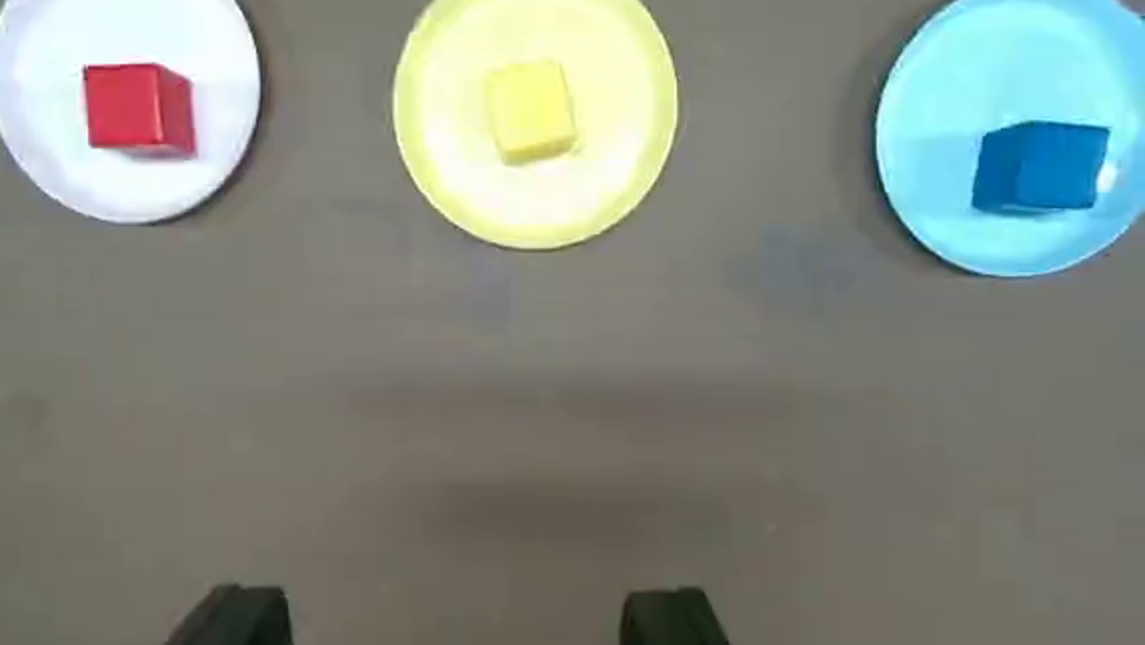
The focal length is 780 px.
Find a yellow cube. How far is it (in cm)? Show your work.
Location: (529, 101)
Edge pixels: (518, 65), (541, 157)
Apparent span = √((541 - 518)² + (157 - 65)²) = 95 px
Physical span ≈ 5.9 cm
Distance from the camera = focal length · physical span / apparent span = 780 · 5.9 / 95 = 48.4 cm
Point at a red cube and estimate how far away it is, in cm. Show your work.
Location: (137, 103)
Edge pixels: (140, 65), (140, 151)
Apparent span = 151 - 65 = 86 px
Physical span ≈ 5.3 cm
Distance from the camera = focal length · physical span / apparent span = 780 · 5.3 / 86 = 48.1 cm
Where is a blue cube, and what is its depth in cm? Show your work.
Location: (1035, 167)
Edge pixels: (1040, 123), (1040, 211)
Apparent span = 211 - 123 = 88 px
Physical span ≈ 5.3 cm
Distance from the camera = focal length · physical span / apparent span = 780 · 5.3 / 88 = 47.0 cm
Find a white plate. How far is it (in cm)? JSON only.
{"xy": [111, 1], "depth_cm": 51.6}
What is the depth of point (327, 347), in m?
0.54
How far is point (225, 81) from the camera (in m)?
0.52
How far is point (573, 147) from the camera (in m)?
0.51
